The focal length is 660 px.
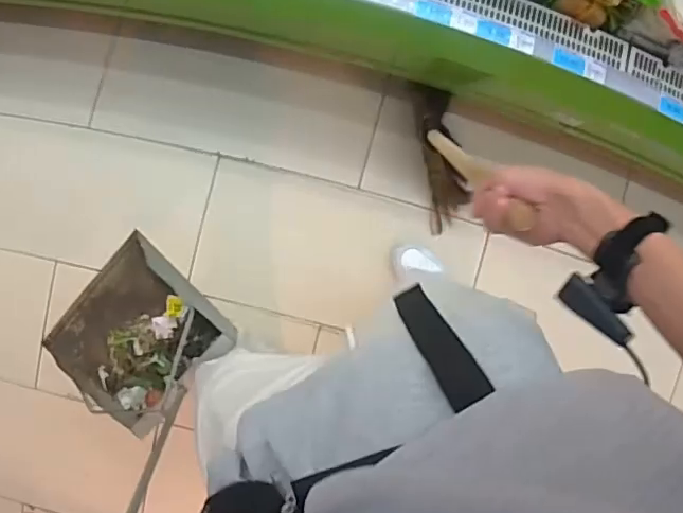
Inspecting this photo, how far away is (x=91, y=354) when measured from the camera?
109.7 cm

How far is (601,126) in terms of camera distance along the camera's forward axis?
3.758 ft

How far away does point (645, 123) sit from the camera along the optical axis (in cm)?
107.1

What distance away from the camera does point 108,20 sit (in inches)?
52.59

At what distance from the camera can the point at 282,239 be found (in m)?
1.383

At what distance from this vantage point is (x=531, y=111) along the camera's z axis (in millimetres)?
1213

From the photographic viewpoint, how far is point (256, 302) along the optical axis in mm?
1390
